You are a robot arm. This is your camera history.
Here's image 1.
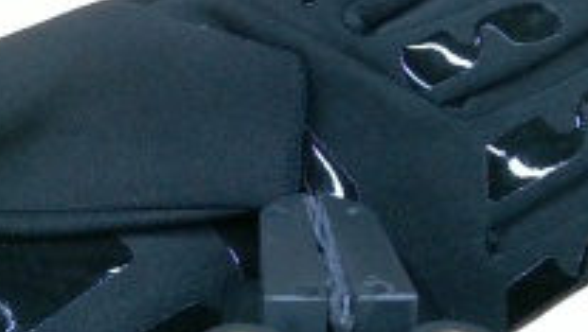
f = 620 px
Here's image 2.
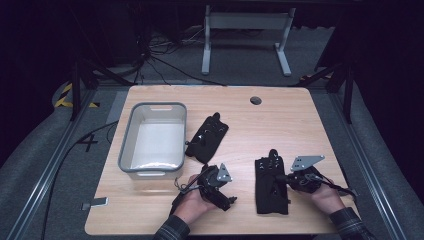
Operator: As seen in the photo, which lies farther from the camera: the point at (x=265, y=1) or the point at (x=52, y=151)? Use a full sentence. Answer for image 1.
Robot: In terms of distance to the camera, between the point at (x=265, y=1) and the point at (x=52, y=151) the larger belongs to the point at (x=265, y=1).
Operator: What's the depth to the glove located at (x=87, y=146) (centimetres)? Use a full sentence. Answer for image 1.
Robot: The z-distance from the camera to the glove located at (x=87, y=146) is 14.1 cm.
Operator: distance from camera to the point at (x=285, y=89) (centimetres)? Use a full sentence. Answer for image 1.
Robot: The range from the camera to the point at (x=285, y=89) is 15.8 cm.
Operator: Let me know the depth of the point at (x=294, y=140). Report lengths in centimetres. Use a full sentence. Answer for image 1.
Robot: Looking through the camera, the point at (x=294, y=140) is about 15.0 cm away.
